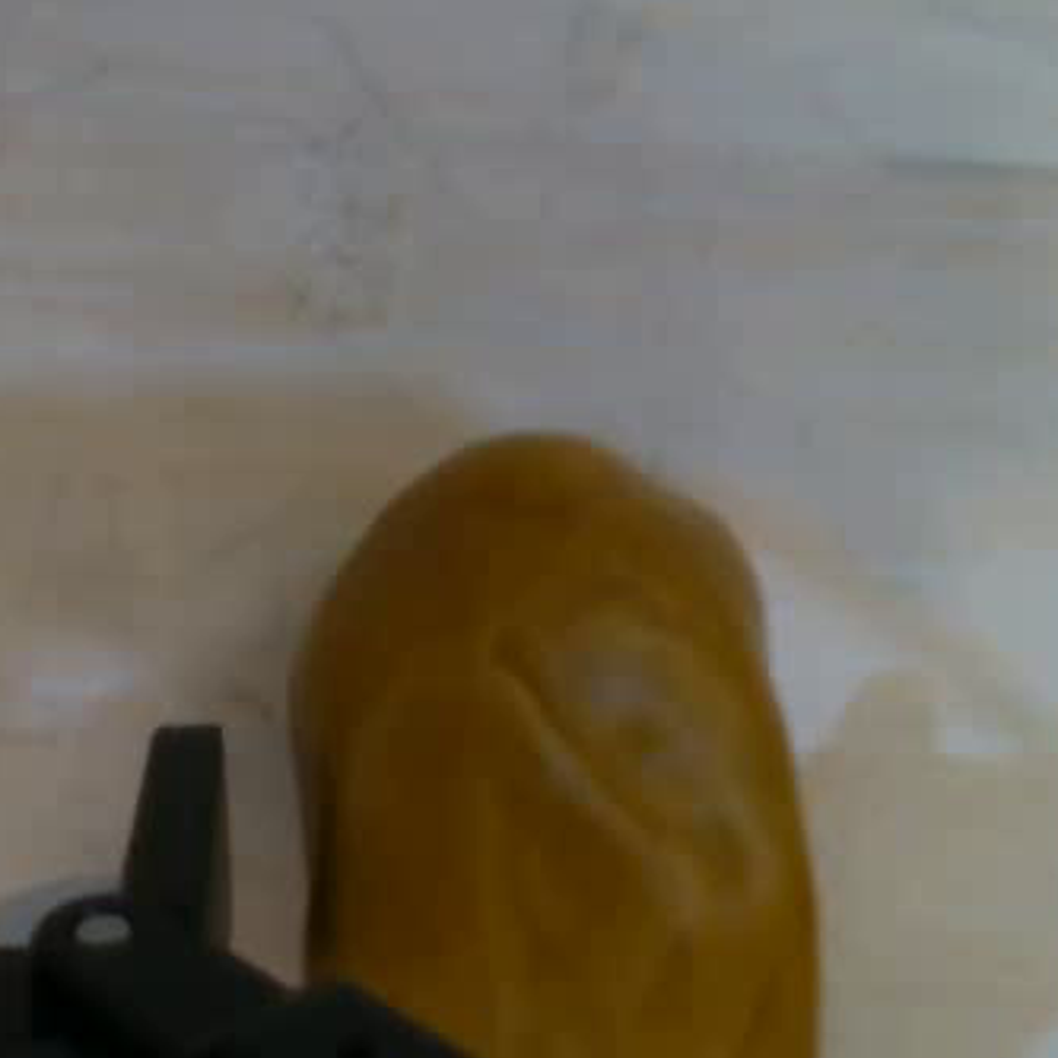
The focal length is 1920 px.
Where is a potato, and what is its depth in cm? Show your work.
Location: (557, 843)
Edge pixels: (304, 782), (786, 751)
Size in the image = sqrt((786 - 304)**2 + (782 - 751)**2) = 483 px
Actual size ~ 5.0 cm
Distance = focal length * actual size / size in the image = 1920 * 5.0 / 483 = 19.9 cm
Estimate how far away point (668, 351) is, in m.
0.243
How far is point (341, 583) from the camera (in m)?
0.220
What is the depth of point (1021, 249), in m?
0.244
